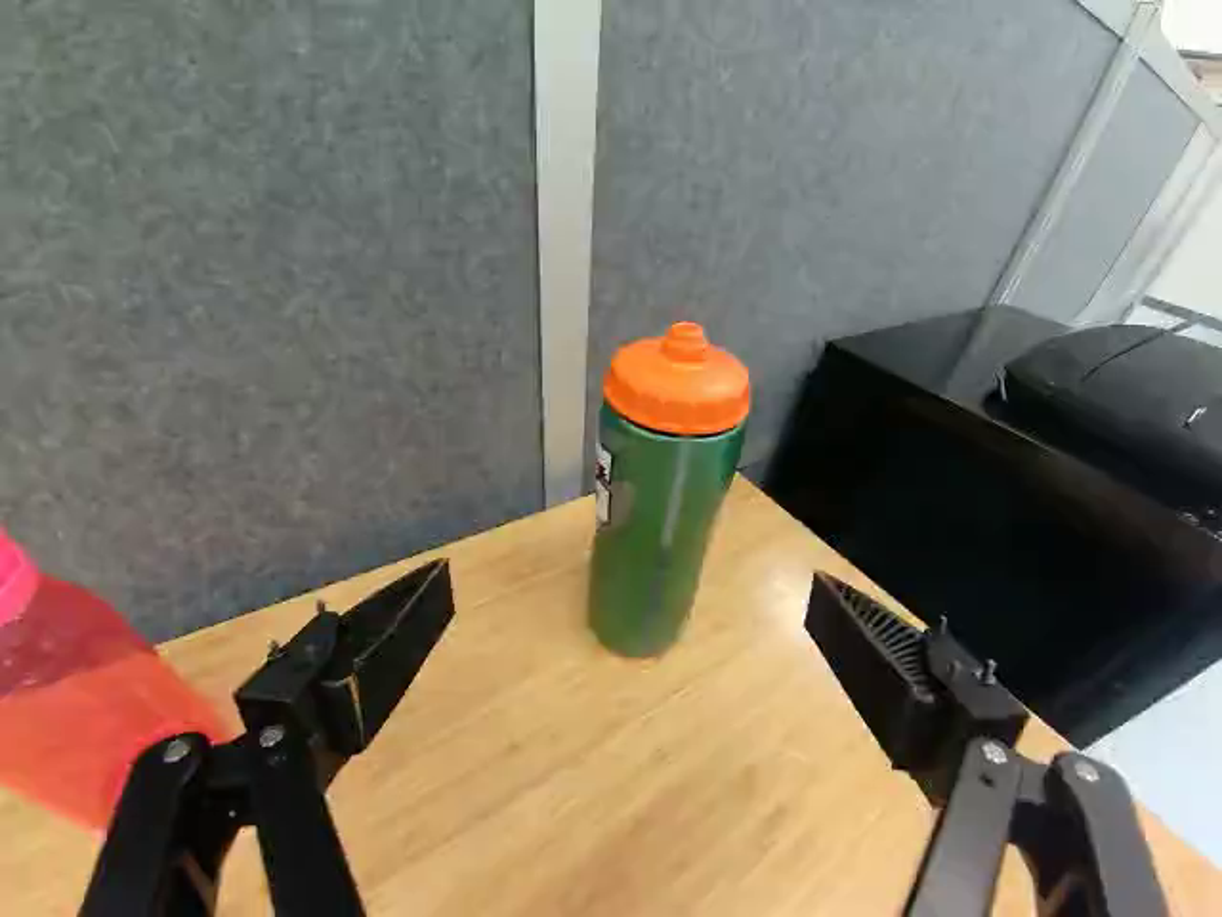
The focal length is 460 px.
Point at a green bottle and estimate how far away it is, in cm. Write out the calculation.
Pixel: (661, 526)
Edge pixels: (598, 484), (724, 493)
Apparent span = √((724 − 598)² + (493 − 484)²) = 126 px
True span ≈ 6.4 cm
Distance from the camera = focal length × true span ÷ apparent span = 460 × 6.4 ÷ 126 = 23.4 cm
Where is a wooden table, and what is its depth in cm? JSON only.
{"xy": [573, 784], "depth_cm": 25.3}
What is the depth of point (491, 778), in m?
0.25
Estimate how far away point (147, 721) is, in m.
0.19
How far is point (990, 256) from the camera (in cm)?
69.4
